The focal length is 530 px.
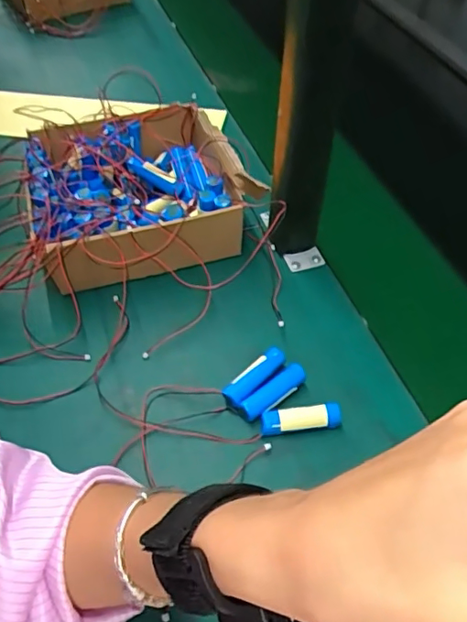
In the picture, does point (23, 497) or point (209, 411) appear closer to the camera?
point (23, 497)

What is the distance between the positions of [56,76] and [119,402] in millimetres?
628

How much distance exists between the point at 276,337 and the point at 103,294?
7.16 inches

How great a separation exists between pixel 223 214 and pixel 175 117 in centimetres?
18.0

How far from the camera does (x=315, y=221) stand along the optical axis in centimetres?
57.1

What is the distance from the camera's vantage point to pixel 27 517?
0.953 feet

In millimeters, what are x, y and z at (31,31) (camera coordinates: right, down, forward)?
(-334, -463, 884)

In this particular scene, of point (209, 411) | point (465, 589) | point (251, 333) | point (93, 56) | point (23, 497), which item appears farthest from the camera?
point (93, 56)

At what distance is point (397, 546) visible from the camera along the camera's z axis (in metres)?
0.15

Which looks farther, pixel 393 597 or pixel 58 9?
pixel 58 9

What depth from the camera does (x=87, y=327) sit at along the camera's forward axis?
0.52 metres

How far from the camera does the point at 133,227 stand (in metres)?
0.50

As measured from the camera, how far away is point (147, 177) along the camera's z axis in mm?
600

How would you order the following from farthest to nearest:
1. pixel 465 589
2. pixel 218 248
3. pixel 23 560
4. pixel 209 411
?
pixel 218 248 > pixel 209 411 > pixel 23 560 > pixel 465 589

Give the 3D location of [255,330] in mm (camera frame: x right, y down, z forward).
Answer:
(21, 19, 513)

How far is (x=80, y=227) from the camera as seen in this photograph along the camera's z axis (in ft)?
1.66

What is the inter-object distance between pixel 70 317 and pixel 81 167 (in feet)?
0.51

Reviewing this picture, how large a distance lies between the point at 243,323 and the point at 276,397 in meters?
0.09

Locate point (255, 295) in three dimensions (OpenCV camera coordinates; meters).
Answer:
(0.023, -0.016, 0.559)

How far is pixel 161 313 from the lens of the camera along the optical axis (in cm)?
53.2

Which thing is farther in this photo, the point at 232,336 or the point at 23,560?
the point at 232,336

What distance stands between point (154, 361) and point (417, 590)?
37.8 centimetres

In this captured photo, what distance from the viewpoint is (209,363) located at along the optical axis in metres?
0.49
